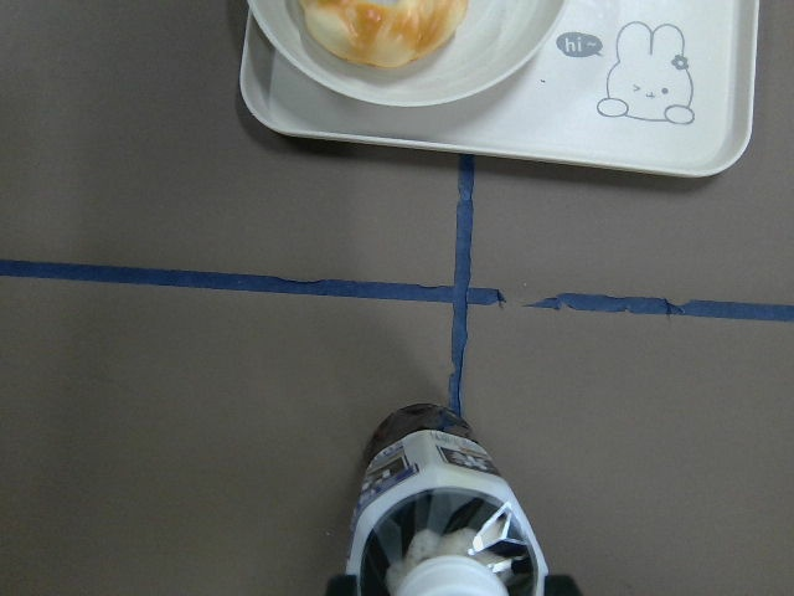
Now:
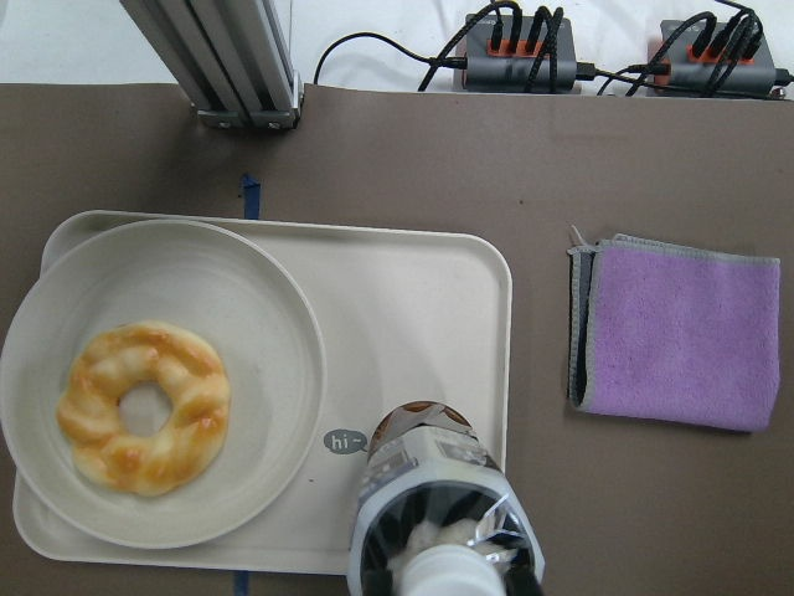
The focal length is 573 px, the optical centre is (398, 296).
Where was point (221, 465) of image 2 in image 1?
[452, 54]
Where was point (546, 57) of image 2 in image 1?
out of view
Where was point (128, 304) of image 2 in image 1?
out of view
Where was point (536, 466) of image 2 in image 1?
[778, 86]
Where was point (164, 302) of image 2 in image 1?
out of view
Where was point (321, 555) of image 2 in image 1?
[551, 156]
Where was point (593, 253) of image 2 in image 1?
out of view
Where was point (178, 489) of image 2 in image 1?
[406, 77]
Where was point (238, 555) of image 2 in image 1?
[466, 148]
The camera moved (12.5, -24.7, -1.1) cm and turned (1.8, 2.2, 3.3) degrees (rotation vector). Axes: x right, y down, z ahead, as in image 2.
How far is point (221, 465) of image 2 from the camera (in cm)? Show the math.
Match in image 1: (452, 54)
Lens distortion: small
Without the rotation = (452, 54) rotated by (-1.8, -2.2, -3.3) degrees = (416, 73)
Shift in y = 73 - 465 = -392 px
Pixels from centre = 73 - 296 = -223 px
Depth = (focal length * move down - pixels from centre * move ahead) / shift = (573 * (-24.7) - (-223) * (-1.1)) / (-392) = (-14153.1 - 245.3) / (-392) = -14398.4 / (-392) = 36.7 cm
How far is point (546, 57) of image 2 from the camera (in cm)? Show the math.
Match in image 1: out of view, so can't triangulate
Depth: about 46.2 cm
